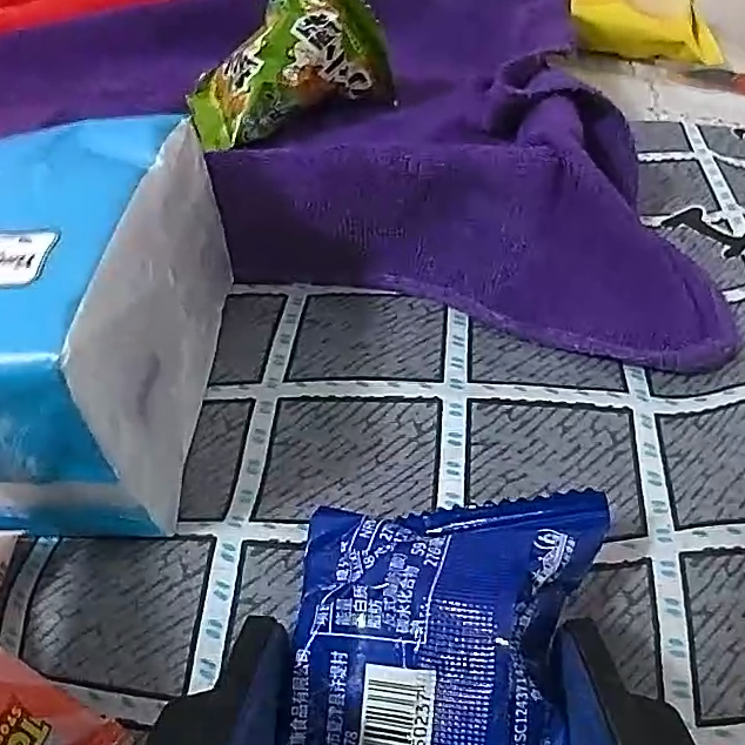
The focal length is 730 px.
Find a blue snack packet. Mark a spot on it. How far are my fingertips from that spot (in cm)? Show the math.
Where the fingertips would meet: pixel (426, 654), depth ~ 12.9 cm
Blue snack packet: pixel (429, 729), depth ~ 10.1 cm
Forward = object depth - fingertip depth = 10.1 - 12.9 = -2.8 cm
Right of the fingertips ~ 0.0 cm
Down from the fingertips ~ 0.4 cm
Total distance = sqrt(forward**2 + right**2 + down**2) = sqrt((-2.8)**2 + 0.0**2 + 0.4**2) = 2.8 cm
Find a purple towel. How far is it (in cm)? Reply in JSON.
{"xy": [488, 193], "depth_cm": 16.3}
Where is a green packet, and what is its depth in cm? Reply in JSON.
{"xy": [319, 44], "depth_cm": 22.4}
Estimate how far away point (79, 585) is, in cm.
13.1
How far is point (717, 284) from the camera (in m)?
0.19
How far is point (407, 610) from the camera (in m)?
0.11
